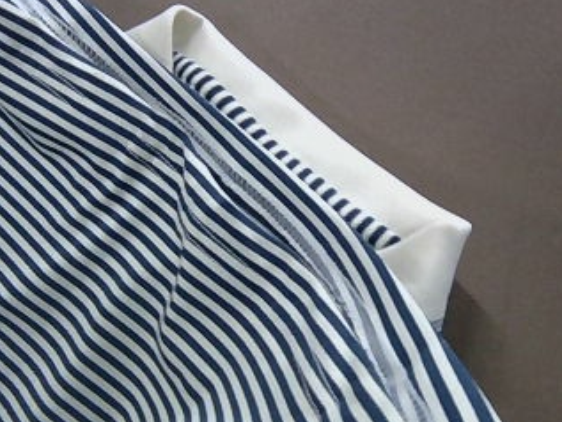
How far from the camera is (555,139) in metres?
0.318

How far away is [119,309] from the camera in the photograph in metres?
0.313

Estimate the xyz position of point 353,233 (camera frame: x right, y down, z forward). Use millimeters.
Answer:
(25, 8, 284)

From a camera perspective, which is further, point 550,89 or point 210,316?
point 550,89

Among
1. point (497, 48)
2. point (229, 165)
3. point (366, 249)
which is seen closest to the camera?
point (366, 249)

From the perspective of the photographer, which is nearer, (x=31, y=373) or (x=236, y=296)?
(x=236, y=296)

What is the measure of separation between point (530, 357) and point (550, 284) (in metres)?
0.028

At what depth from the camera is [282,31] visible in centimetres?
35.0

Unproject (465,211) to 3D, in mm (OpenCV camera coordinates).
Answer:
(72, 0, 317)

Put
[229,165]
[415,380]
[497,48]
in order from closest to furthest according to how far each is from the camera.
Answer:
1. [415,380]
2. [229,165]
3. [497,48]

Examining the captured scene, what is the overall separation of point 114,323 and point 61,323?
0.024 metres

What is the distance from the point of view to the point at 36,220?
1.088 feet

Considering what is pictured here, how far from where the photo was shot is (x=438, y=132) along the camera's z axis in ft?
1.075

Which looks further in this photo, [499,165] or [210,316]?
[499,165]

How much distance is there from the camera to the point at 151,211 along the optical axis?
318 mm

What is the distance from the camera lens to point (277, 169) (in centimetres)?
30.0

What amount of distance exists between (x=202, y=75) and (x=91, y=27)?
5.1 cm

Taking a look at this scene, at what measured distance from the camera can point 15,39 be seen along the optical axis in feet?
1.114

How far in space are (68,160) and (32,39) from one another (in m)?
0.050

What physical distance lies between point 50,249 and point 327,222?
0.115m

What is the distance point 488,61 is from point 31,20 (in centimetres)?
18.5

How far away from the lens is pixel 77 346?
31.5cm

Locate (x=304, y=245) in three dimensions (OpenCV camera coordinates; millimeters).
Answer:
(8, 12, 291)
